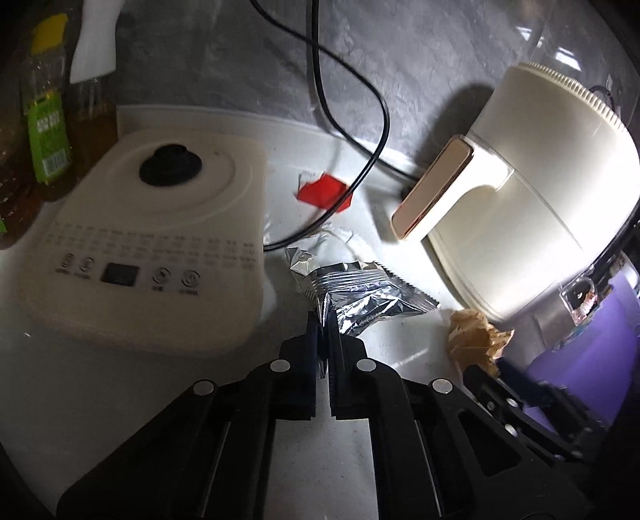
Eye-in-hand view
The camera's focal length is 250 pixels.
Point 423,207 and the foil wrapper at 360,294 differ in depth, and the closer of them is the foil wrapper at 360,294.
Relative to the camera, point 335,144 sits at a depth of 268 mm.
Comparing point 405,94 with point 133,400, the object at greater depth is point 405,94.
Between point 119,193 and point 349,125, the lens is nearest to point 119,193.
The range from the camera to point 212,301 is 117 mm.
